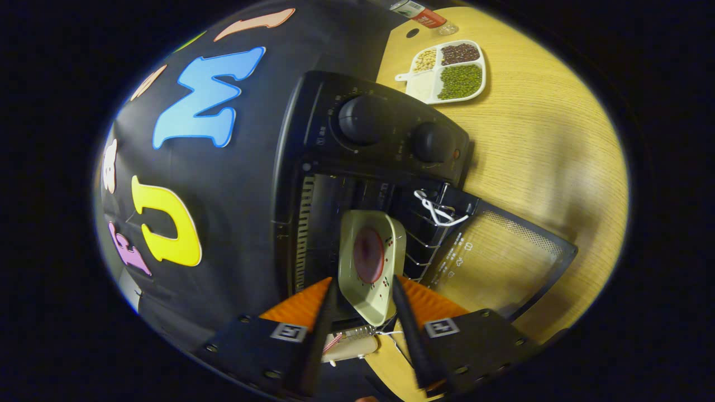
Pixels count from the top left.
(1) Is the spot at (x=279, y=315) at less than 0.18m from the camera?
Solution: Yes
(2) How far away does the spot at (x=272, y=81) sit from the point where this was shot? Measure in m. Roughly is fine.
Solution: About 0.29m from the camera.
(3) What's the distance to the spot at (x=481, y=146) from the camera position? Measure in m. Roughly is fine.
Solution: That's 0.16m.
(4) How far from the camera would you say the spot at (x=284, y=145) is? Measure in m. Roughly is fine.
Solution: Looks like 0.10m.
(5) By what amount is the spot at (x=256, y=266) deeper than the spot at (x=360, y=321)? Measure in m. Roughly is fine.
Solution: The spot at (x=256, y=266) sits 0.28m further back.
(6) depth of the spot at (x=468, y=102)
Measure in m. Roughly is fine.
Solution: 0.16m or so.
(7) How far are the spot at (x=468, y=102) and the spot at (x=272, y=81) from each other? Measure in m. Roughly is fine.
Solution: Best guess: 0.41m.
